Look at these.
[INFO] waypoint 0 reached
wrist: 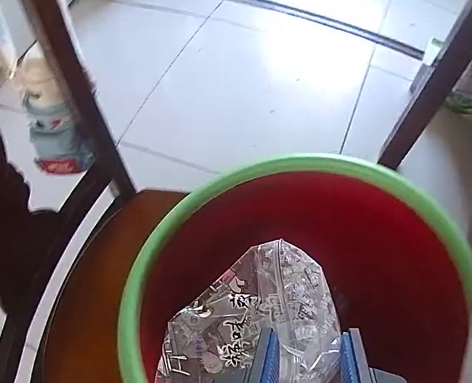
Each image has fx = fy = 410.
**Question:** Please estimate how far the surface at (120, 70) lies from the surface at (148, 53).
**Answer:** Approximately 0.4 ft

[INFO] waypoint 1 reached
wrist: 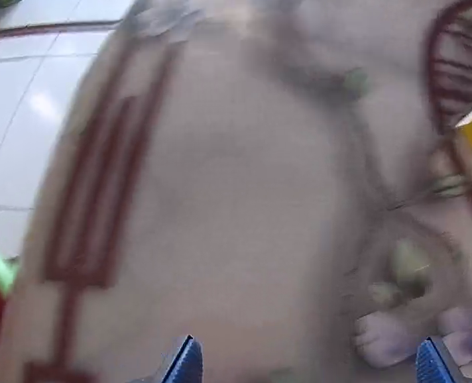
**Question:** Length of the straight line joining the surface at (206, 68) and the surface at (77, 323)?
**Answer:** Approximately 0.6 ft

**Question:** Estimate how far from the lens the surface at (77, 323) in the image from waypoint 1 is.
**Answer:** Approximately 0.6 ft

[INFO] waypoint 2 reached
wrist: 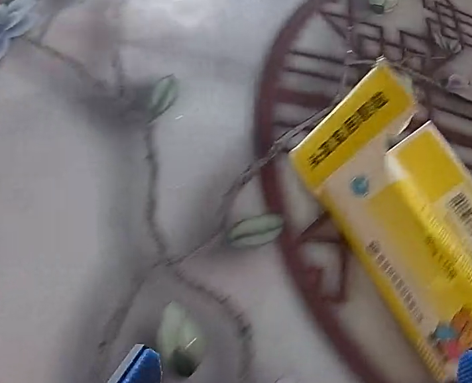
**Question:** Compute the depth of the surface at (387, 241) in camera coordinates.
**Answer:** Approximately 0.6 ft

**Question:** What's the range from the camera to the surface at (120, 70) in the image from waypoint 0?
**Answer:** Approximately 4.1 ft

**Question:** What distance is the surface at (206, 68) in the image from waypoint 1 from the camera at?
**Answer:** Approximately 0.9 ft

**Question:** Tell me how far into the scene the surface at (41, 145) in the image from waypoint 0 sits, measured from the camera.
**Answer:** Approximately 1.6 ft

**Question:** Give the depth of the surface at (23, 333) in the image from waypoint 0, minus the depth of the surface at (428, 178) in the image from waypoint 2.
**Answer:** 0.7 ft

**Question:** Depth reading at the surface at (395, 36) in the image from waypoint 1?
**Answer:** Approximately 1.0 ft

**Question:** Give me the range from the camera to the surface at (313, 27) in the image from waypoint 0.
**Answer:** Approximately 4.5 ft

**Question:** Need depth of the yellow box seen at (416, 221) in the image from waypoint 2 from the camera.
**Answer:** Approximately 0.6 ft

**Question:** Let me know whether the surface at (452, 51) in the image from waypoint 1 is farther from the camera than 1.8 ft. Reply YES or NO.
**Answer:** NO

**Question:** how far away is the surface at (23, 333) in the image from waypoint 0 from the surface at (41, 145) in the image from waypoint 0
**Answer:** Approximately 0.7 ft

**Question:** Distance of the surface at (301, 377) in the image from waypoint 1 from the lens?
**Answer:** Approximately 0.6 ft

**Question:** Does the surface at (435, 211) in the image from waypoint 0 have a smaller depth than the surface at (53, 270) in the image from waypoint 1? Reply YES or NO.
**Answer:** NO

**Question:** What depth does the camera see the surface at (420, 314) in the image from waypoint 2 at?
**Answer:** Approximately 0.6 ft

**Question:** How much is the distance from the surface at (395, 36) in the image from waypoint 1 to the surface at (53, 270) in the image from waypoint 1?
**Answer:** Approximately 1.0 ft

